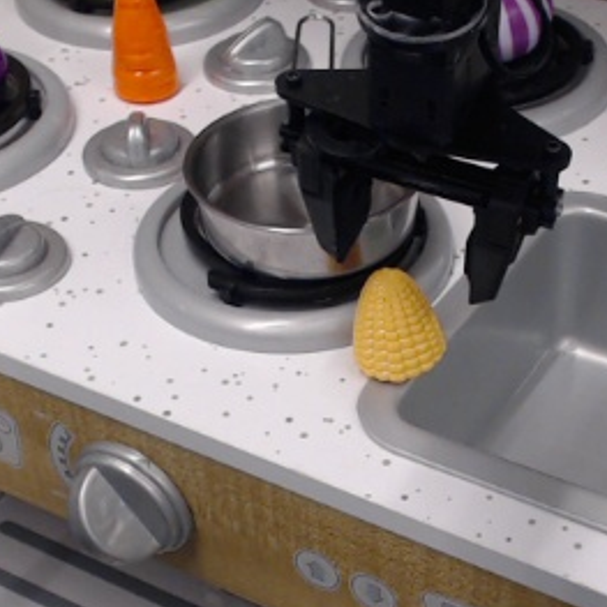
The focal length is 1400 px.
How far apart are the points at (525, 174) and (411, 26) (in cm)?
6.8
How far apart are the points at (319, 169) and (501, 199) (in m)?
0.065
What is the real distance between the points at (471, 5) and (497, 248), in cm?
8.3
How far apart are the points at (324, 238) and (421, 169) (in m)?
0.052
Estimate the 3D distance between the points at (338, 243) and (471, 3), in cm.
11.3
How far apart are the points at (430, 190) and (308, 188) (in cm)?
4.4
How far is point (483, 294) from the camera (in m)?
0.502
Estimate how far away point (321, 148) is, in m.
0.477
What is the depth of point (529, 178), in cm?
46.5
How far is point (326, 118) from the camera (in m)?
0.480
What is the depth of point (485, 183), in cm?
47.4
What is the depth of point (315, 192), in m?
0.492
